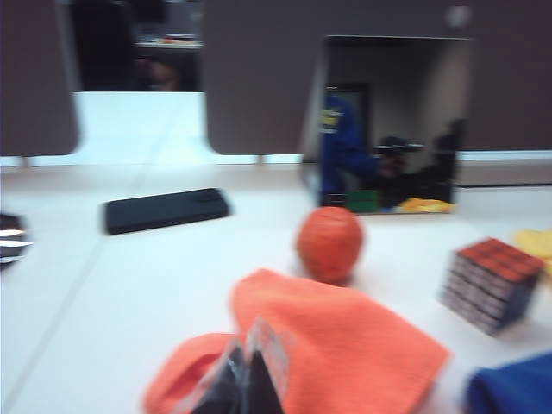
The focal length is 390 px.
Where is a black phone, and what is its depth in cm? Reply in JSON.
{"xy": [142, 213], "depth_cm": 50.8}
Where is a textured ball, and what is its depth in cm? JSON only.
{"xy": [329, 245], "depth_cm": 36.6}
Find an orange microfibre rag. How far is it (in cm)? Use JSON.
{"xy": [359, 360], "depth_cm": 26.7}
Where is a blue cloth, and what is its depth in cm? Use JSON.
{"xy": [516, 388], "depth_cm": 25.6}
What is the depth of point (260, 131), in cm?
68.7
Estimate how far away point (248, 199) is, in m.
0.58
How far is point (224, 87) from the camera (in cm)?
64.6
